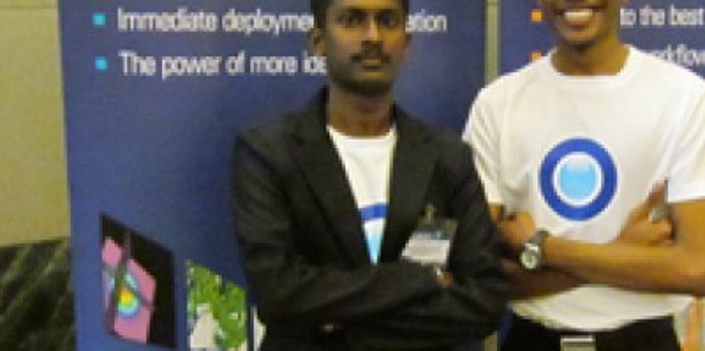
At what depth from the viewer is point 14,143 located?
390cm

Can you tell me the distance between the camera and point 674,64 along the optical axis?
2288 mm

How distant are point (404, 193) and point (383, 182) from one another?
2.3 inches

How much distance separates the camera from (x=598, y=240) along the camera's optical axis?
2.06m

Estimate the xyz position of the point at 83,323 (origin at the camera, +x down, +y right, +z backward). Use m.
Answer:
(0.31, -0.56, -2.31)

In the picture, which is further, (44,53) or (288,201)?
(44,53)

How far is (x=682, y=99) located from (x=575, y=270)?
1.31 ft

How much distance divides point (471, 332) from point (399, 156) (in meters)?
0.36

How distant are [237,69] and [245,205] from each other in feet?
1.43

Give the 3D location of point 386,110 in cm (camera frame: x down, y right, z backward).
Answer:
(-13, 7, -204)

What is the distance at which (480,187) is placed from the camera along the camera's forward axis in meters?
2.01

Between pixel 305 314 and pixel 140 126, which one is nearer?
pixel 305 314

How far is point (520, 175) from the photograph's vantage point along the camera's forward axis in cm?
210

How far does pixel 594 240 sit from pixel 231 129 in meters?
0.81

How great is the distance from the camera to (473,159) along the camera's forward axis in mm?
2055

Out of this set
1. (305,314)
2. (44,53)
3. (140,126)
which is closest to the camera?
(305,314)

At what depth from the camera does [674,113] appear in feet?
6.57

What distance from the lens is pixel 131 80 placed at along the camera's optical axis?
87.8 inches

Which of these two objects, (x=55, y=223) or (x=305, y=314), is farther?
(x=55, y=223)

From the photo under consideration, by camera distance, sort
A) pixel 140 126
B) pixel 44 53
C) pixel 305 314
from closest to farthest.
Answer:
pixel 305 314
pixel 140 126
pixel 44 53

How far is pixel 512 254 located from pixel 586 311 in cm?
19

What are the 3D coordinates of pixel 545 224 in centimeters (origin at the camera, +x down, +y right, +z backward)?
(10, 39, -209)

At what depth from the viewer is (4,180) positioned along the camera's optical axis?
390 centimetres
